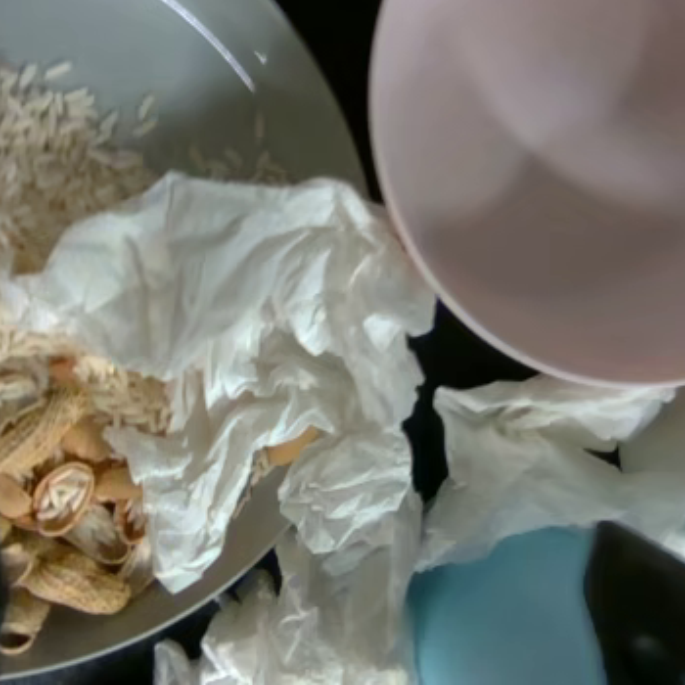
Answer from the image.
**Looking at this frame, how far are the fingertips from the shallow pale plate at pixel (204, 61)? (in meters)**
About 0.108 meters.

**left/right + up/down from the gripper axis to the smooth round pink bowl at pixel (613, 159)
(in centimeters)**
Move the gripper 8.6 centimeters right and 3.9 centimeters up.

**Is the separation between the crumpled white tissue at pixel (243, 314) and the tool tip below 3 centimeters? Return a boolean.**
False

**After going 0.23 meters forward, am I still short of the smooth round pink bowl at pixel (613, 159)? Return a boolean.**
False

